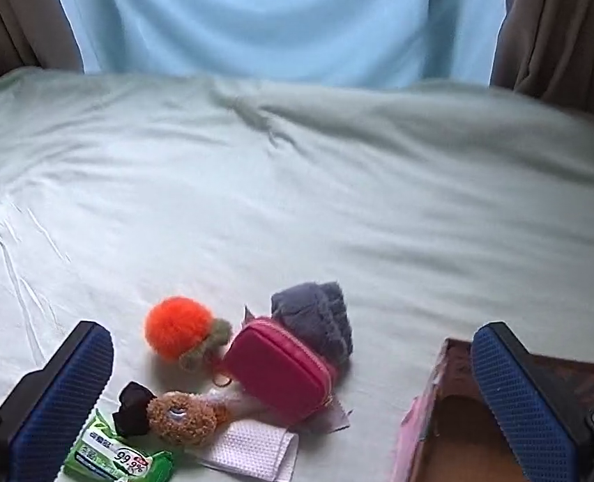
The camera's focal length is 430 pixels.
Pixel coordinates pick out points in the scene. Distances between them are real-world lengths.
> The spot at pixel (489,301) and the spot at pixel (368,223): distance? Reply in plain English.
Around 0.174 m.
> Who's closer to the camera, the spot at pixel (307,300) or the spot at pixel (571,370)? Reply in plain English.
The spot at pixel (571,370), by the look of it.
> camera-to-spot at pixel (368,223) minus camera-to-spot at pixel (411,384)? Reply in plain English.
I'd say 0.134 m.
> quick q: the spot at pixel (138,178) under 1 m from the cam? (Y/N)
Y
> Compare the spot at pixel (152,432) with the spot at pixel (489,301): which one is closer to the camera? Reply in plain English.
The spot at pixel (152,432), by the look of it.
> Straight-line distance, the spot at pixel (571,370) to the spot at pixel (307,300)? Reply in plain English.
The distance is about 0.242 m.
